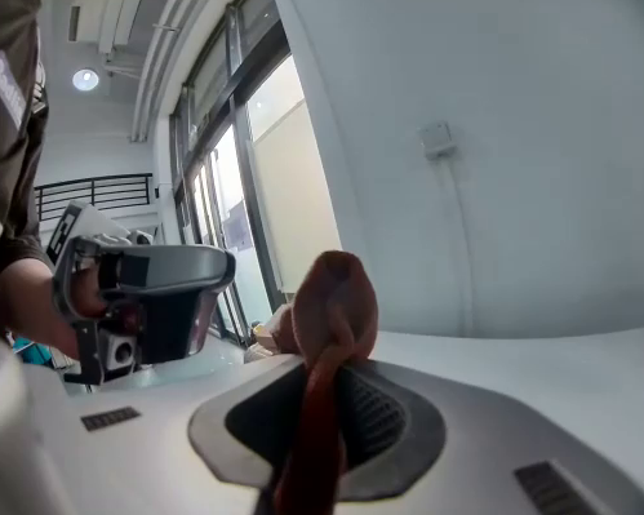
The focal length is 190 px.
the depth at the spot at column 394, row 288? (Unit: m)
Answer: ~0.574 metres
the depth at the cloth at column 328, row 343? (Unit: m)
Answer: ~0.098 metres
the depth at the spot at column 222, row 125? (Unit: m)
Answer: ~1.636 metres
